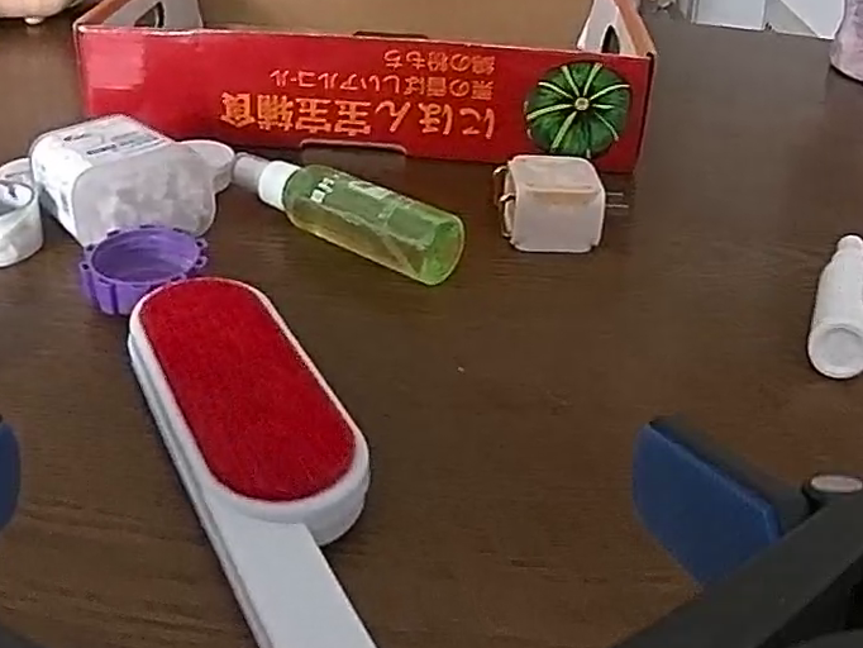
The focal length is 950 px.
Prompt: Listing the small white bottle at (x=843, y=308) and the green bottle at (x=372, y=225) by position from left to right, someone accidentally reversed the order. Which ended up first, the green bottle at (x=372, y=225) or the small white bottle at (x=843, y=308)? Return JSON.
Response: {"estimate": "the small white bottle"}

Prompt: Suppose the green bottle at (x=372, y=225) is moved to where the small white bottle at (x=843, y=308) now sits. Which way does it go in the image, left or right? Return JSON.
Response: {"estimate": "right"}

